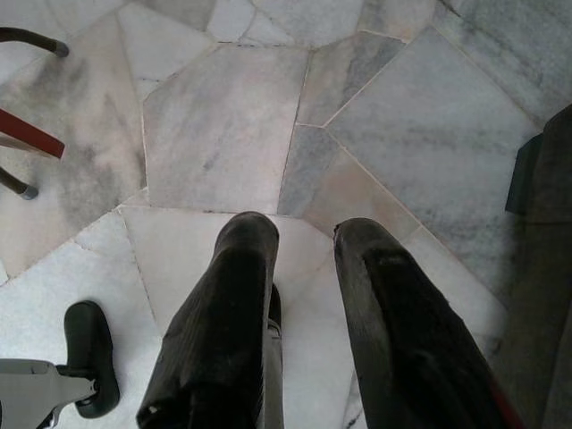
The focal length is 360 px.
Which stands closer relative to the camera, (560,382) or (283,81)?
(560,382)

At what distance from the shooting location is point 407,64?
2.201ft

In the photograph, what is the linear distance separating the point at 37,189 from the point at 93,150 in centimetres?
12.2

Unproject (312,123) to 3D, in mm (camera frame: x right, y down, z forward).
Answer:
(56, -162, 663)

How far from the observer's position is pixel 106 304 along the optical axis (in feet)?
2.105

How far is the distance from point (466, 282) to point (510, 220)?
141 millimetres

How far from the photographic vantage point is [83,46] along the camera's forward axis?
0.680 m

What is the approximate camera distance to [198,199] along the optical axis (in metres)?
0.655

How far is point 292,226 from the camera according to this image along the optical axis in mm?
649

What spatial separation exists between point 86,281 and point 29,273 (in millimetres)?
103

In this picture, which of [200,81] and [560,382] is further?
[200,81]

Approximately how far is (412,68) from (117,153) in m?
0.570

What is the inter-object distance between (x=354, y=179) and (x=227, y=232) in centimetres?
58.9

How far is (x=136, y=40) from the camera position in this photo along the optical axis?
678 millimetres

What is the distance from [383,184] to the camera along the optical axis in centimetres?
65.4

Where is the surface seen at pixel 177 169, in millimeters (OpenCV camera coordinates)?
(-191, -77, 659)

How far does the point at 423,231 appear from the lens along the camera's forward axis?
64.9 centimetres

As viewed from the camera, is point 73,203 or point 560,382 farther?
point 73,203

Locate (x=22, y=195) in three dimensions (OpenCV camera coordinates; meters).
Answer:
(-0.458, -0.029, 0.639)

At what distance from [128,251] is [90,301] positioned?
0.108 meters

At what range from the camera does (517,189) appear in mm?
625
